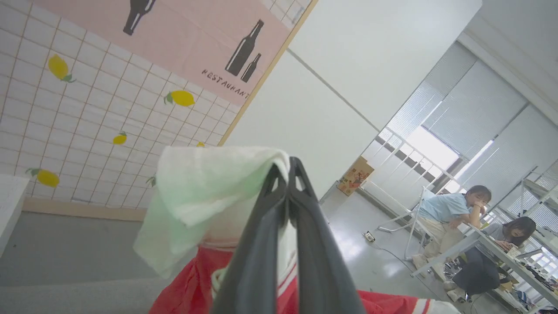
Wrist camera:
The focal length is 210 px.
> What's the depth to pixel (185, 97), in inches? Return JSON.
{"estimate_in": 26.4}
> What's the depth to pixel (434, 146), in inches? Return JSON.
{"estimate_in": 107.1}
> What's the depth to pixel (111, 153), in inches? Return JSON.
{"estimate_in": 26.4}
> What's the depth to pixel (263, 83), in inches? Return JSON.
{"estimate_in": 29.2}
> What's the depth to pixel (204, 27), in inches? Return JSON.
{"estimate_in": 23.2}
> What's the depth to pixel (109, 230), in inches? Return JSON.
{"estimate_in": 30.1}
